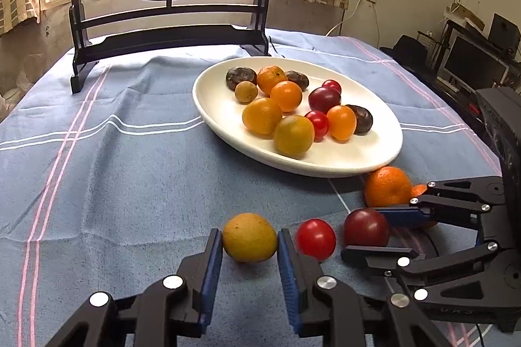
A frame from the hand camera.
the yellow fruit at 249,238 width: 1 inch
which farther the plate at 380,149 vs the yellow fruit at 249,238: The plate
